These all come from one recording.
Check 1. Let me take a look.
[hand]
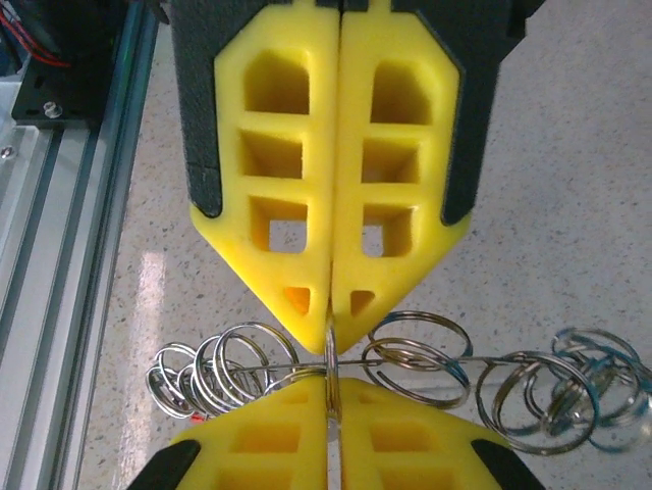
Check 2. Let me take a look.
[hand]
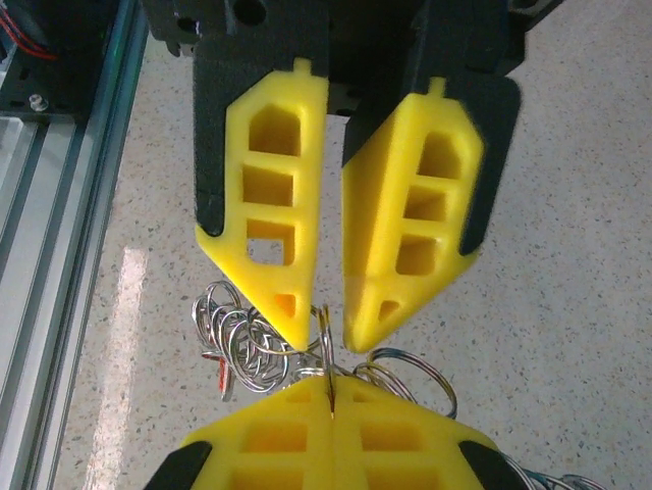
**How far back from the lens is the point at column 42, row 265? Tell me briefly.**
Somewhere near 11.2 inches.

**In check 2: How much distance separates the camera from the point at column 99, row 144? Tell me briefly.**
It's about 13.2 inches away.

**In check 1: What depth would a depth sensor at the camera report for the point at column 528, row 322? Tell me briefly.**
Roughly 11.6 inches from the viewpoint.

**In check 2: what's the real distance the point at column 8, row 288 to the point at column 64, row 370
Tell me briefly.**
2.9 inches or so.

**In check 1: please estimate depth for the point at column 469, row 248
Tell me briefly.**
Roughly 12.6 inches.

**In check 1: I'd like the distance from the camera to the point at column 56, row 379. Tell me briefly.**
Approximately 10.1 inches.

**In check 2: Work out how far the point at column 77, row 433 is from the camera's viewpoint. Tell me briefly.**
9.6 inches or so.

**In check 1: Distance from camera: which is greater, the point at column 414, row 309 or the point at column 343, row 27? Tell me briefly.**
The point at column 414, row 309 is the farther one.

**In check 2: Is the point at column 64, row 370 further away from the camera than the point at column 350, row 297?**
yes

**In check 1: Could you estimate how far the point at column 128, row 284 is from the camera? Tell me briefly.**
11.3 inches from the camera.

